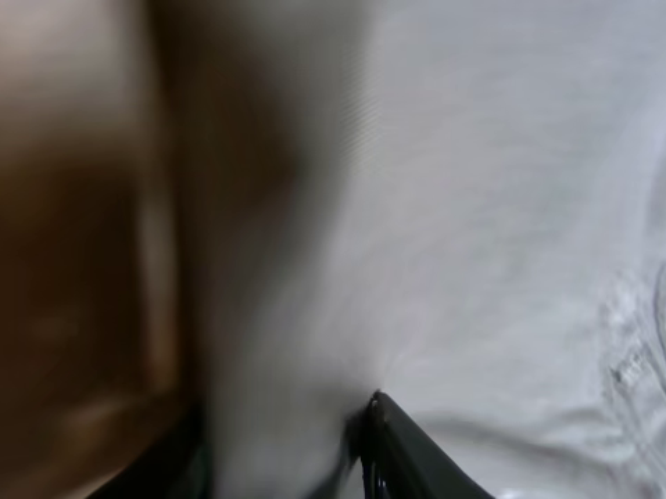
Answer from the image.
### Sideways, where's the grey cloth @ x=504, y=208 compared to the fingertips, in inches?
Approximately 2.3 inches to the right.

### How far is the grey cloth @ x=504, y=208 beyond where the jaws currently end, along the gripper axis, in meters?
About 0.045 meters.

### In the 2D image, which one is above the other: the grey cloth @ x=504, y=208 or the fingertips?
The grey cloth @ x=504, y=208 appears above the fingertips in the 2D image.

